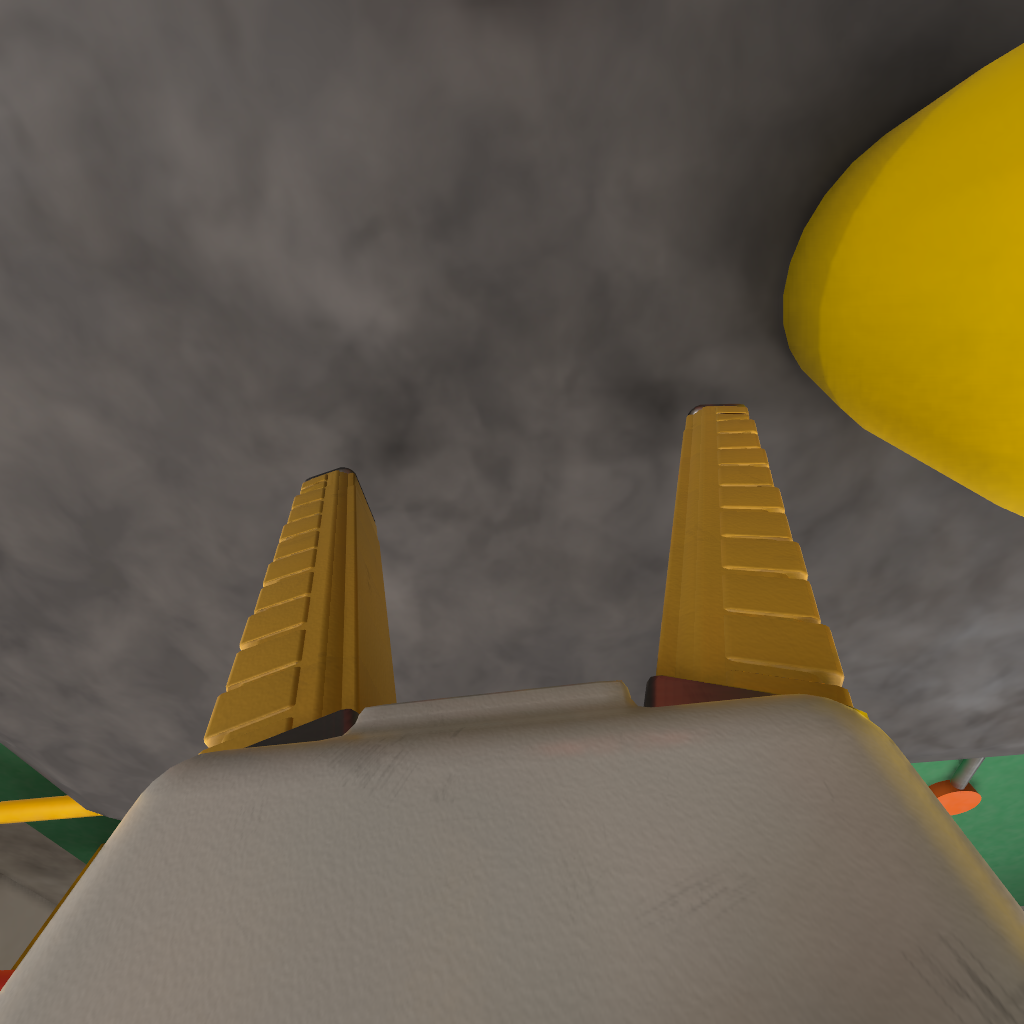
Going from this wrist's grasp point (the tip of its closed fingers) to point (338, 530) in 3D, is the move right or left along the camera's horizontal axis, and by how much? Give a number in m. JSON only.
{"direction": "left", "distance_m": 0.052}

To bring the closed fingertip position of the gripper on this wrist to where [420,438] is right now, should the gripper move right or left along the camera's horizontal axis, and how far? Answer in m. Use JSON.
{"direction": "left", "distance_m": 0.042}

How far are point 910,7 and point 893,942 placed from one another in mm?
211

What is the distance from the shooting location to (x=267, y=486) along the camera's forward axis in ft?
0.660

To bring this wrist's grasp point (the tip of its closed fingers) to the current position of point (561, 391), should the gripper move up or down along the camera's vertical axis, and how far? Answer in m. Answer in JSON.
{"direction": "up", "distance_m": 0.033}

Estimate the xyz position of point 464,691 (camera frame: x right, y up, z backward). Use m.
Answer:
(-0.029, -0.111, -0.270)

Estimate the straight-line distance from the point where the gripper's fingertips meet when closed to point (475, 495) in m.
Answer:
0.040

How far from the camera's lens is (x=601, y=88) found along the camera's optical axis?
0.131 m

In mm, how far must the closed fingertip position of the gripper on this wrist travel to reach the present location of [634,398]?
57

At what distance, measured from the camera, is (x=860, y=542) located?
0.209m

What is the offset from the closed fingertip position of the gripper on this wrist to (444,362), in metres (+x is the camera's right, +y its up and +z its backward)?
(-0.030, 0.043, -0.004)

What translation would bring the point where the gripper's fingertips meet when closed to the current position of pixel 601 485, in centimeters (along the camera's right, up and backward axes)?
(3.8, -0.4, -2.9)

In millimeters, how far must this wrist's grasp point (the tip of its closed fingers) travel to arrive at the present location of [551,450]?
28

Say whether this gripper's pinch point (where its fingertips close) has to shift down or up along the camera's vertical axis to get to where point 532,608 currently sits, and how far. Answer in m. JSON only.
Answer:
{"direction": "down", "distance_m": 0.068}

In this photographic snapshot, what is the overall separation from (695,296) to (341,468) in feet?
0.475

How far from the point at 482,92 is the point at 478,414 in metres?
0.100

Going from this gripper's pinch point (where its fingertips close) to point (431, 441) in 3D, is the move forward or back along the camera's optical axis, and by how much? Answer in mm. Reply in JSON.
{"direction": "forward", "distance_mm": 21}

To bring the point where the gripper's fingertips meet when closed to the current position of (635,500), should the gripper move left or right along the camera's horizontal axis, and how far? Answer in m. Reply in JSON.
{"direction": "right", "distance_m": 0.054}

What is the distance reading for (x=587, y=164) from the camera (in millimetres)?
140

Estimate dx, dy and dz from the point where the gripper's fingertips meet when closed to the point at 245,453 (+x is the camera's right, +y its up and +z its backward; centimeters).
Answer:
(-12.1, 1.0, -2.5)
